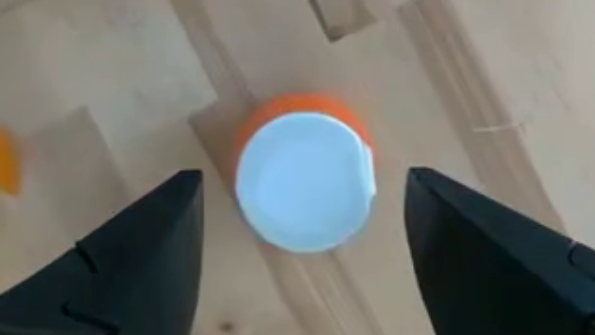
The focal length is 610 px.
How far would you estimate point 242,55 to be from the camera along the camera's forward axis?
210 millimetres

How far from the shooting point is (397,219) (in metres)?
0.219

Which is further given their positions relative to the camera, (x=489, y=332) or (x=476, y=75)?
(x=476, y=75)

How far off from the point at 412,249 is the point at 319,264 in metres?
0.116

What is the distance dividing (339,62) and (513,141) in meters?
0.066

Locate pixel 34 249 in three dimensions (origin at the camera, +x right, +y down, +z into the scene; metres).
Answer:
(-0.096, 0.030, 0.219)

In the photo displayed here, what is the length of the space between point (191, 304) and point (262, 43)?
0.423 ft

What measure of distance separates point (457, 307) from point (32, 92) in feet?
0.576

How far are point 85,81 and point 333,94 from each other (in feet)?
0.293

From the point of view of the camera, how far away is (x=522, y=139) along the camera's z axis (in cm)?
21.5

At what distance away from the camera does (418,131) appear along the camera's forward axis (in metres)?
0.214

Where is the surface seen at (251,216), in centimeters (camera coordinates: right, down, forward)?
(-0.9, 0.9, 11.6)

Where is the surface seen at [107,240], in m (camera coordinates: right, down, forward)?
(-0.024, 0.009, 0.075)

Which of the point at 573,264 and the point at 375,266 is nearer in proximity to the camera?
the point at 573,264

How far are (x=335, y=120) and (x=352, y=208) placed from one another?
0.056ft

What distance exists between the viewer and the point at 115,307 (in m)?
0.061

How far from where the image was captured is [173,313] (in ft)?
0.273

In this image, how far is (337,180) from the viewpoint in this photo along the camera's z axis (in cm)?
11.5

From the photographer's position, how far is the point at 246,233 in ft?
0.719

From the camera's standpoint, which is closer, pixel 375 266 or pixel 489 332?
pixel 489 332

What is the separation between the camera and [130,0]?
20.7 centimetres
